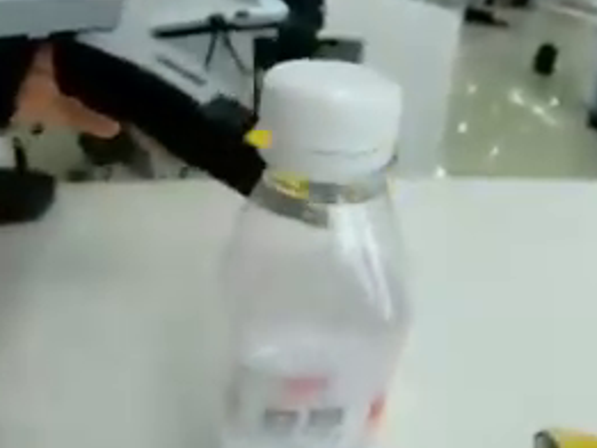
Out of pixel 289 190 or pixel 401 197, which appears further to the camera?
pixel 401 197

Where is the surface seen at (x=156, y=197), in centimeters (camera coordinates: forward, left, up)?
(40.7, 12.2, 2.3)

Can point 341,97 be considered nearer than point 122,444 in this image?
Yes

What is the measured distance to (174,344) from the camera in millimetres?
269

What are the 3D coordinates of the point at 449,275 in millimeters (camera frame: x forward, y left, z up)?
(342, -110, -37)

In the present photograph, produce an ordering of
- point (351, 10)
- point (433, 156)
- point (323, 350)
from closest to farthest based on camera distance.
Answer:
point (323, 350), point (351, 10), point (433, 156)

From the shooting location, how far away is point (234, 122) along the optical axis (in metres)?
0.19

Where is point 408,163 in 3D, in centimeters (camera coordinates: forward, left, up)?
(212.1, -49.1, 26.9)

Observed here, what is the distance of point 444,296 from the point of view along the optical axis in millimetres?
321

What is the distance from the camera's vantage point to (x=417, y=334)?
288 mm

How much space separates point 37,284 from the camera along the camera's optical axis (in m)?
0.30

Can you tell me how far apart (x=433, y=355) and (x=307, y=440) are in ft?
0.51

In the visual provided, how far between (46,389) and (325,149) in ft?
0.70

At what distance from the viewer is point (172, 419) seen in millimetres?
225

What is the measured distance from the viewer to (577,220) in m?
0.43

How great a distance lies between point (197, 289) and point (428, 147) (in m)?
1.92

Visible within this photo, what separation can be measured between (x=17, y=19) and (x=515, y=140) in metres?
3.16

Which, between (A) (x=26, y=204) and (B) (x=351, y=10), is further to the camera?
(B) (x=351, y=10)

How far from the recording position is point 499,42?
495.8cm

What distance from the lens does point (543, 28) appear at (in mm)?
4173

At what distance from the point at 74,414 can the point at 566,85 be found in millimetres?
5018

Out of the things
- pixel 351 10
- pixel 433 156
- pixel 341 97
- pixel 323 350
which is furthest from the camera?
pixel 433 156

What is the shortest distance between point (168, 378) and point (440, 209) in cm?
28.0
